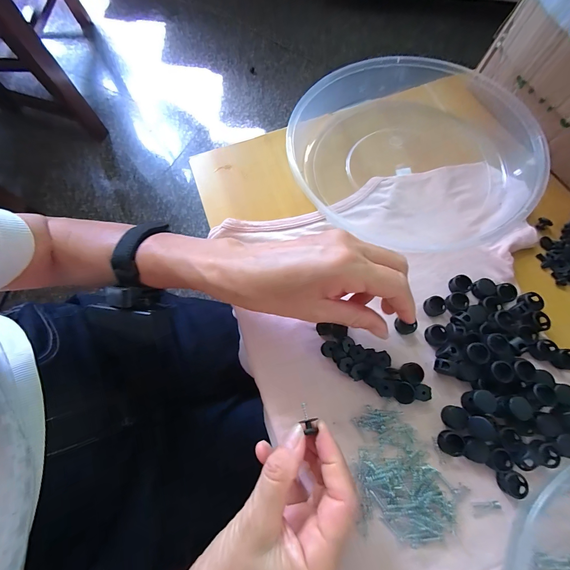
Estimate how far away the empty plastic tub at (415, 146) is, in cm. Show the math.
Edge pixels: (286, 153), (549, 153)
Physical size ≈ 27.6 cm
Size in the image = 549 - 286 = 263 px
Focal length ≈ 280 px
Depth = focal length · physical size / size in the image = 280 · 27.6 / 263 = 29.4 cm
